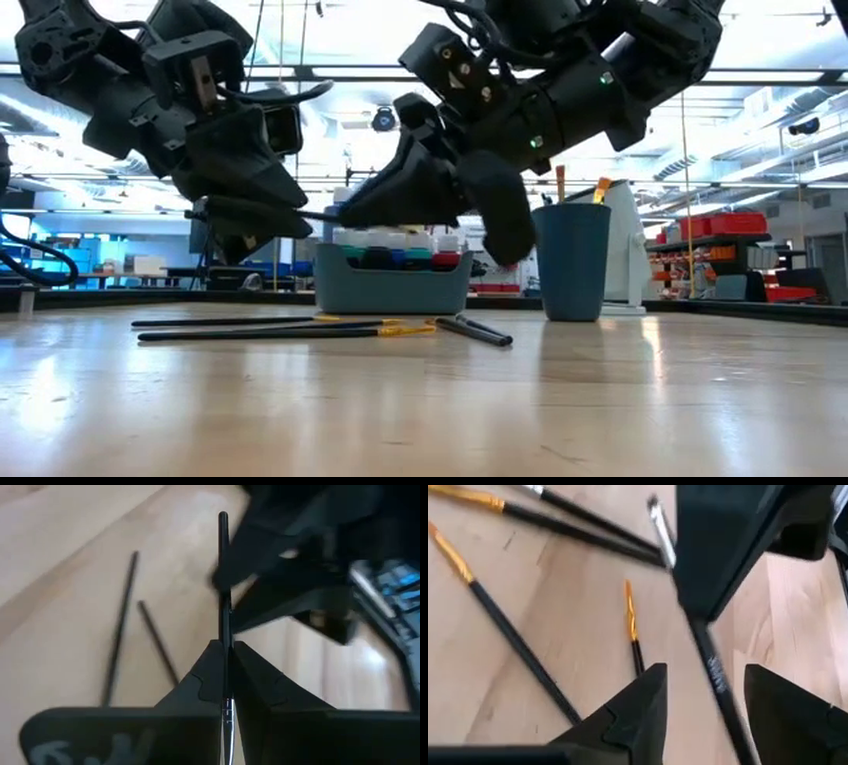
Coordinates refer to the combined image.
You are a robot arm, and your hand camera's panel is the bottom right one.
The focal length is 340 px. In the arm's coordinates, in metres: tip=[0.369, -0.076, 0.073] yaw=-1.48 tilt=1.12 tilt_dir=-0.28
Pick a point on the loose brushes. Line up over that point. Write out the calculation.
Loose brushes: at (527, 513)
Spot straight below the gripper: (708, 682)
Gap right in the image ≈ -0.066 m
Gap up in the image ≈ 0.107 m
Image right, in the arm's axes = (cos(yaw), sin(yaw)) = (cos(-1.48), sin(-1.48)) = (0.091, -0.996)
Image up, in the arm's axes = (-sin(yaw), cos(yaw)) = (0.996, 0.091)
Move = gap right × image right + gap up × image up = -0.066 × (0.091, -0.996) + 0.107 × (0.996, 0.091) = (0.101, 0.075) m
Target = tip + move = (0.369, -0.076) + (0.101, 0.075) = (0.470, -0.001) m
Length of the move = √(0.101² + 0.075²) = 0.126 m
Lined up before moving (within 0.02 m)? 0.126 ≥ 0.02, so no
